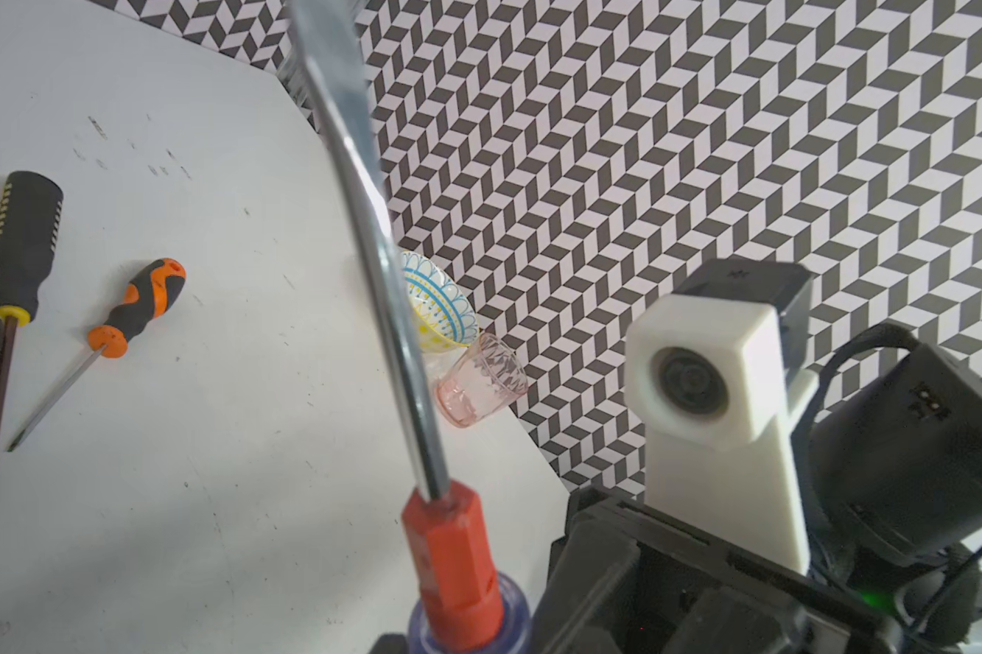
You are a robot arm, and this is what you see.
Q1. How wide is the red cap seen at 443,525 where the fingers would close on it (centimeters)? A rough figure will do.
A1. Roughly 1 cm.

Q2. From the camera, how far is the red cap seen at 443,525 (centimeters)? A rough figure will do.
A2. Around 7 cm.

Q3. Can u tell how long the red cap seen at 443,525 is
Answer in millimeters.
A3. That's around 24 mm.

